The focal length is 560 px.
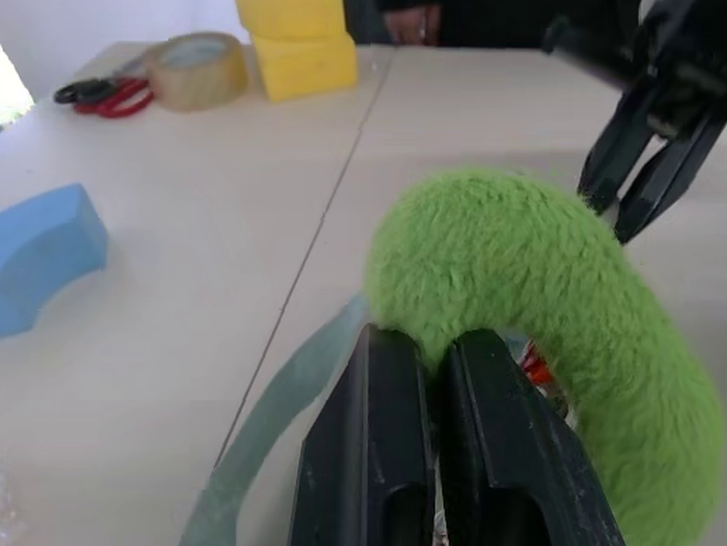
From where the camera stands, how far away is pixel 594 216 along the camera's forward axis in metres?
0.091

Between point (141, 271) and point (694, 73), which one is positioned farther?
point (141, 271)

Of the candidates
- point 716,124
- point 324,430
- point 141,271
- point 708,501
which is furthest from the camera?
point 141,271

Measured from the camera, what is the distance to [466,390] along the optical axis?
75 mm

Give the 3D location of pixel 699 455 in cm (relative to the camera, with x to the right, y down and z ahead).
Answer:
(5.3, 2.9, 8.5)

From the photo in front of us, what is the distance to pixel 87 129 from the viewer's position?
593 millimetres

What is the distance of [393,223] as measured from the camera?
0.283ft

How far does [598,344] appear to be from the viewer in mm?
88

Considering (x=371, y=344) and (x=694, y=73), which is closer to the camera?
(x=371, y=344)

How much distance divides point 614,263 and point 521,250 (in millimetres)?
16

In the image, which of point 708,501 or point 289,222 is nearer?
point 708,501

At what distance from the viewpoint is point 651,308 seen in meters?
0.088

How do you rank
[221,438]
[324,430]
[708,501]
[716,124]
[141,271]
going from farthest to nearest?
1. [141,271]
2. [221,438]
3. [716,124]
4. [708,501]
5. [324,430]

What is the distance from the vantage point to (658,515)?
0.282 feet

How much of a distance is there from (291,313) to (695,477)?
1.006 ft

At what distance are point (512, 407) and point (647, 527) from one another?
3.9 cm

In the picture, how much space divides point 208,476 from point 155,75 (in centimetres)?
45.5

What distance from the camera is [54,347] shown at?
371 mm

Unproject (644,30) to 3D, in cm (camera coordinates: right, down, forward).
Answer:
(11.1, -9.6, 21.9)

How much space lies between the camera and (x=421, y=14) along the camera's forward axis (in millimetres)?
772

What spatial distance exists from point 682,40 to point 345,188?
0.310 meters

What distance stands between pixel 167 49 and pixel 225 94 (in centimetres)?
9.4

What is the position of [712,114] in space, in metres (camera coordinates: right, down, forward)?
(0.121, -0.055, 0.190)
